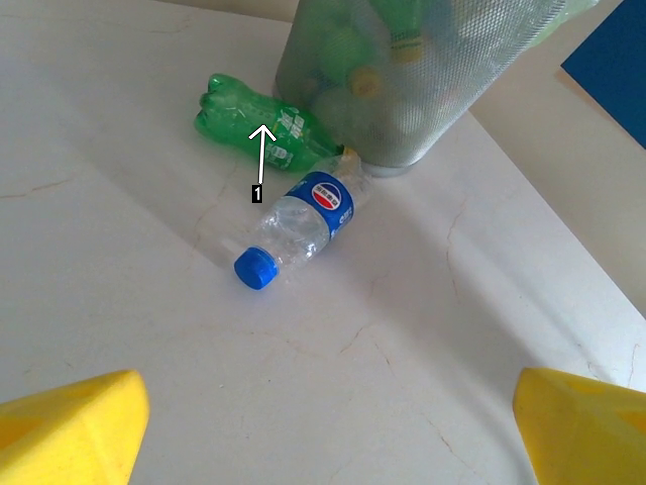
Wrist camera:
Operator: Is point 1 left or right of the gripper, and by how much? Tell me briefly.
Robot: Probably 5.9 centimetres left.
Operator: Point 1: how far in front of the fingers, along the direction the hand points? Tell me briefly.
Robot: Something like 30.8 centimetres.
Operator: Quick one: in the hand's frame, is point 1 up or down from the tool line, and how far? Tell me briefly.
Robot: 0.9 centimetres up.
